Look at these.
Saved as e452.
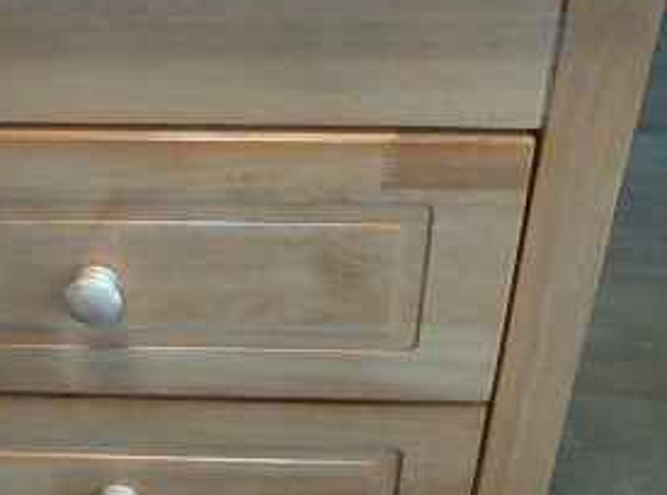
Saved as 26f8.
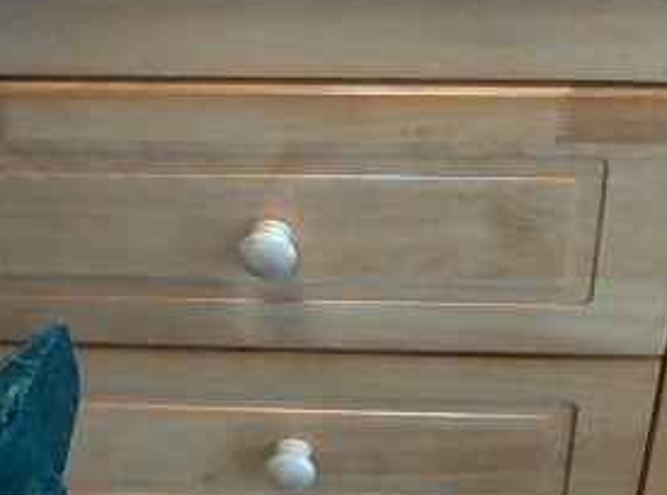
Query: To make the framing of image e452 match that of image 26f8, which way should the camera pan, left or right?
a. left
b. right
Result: a
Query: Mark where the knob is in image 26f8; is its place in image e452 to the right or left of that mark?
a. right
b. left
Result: b
